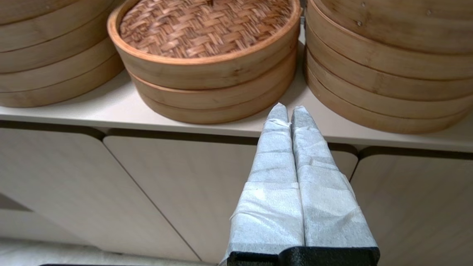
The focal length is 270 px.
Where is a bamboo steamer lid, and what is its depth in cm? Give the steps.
Location: (203, 34)
Endpoints: (108, 31), (298, 31)
Size in pixels = 298 - 108 = 190 px
True size ≈ 25.6 cm
Depth = focal length × true size / size in pixels = 270 × 25.6 / 190 = 36.4 cm
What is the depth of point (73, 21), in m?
0.38
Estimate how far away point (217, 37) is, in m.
0.35
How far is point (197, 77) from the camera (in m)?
0.33
